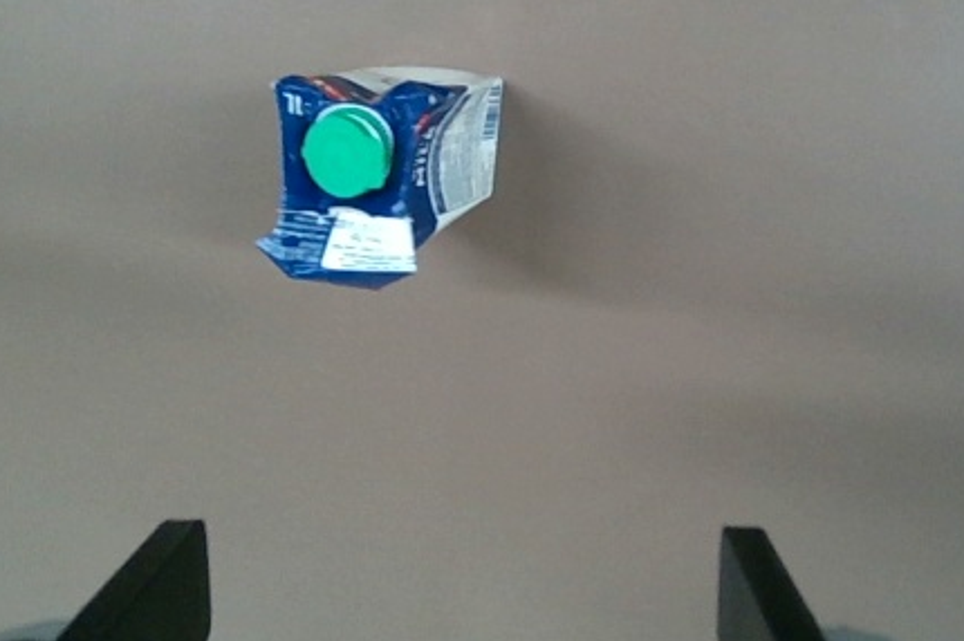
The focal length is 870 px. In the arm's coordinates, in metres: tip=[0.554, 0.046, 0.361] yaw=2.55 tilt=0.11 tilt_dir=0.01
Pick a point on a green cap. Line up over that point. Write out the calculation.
Green cap: at (348, 149)
Where the gripper would land: (559, 225)
Gap right in the picture ≈ -0.067 m
Gap up in the picture ≈ 0.062 m
Picture right, in the arm's axes = (cos(yaw), sin(yaw)) = (cos(2.55), sin(2.55)) = (-0.830, 0.558)
Picture up, in the arm's axes = (-sin(yaw), cos(yaw)) = (-0.558, -0.830)
Move = gap right · picture right + gap up · picture up = -0.067 · (-0.830, 0.558) + 0.062 · (-0.558, -0.830) = (0.021, -0.089) m
Goal = tip + move = (0.554, 0.046) + (0.021, -0.089) = (0.575, -0.043) m
Distance to move = √(0.021² + (-0.089)²) = 0.091 m
Lined up to begin with (within 0.02 m)? 0.091 ≥ 0.02, so no
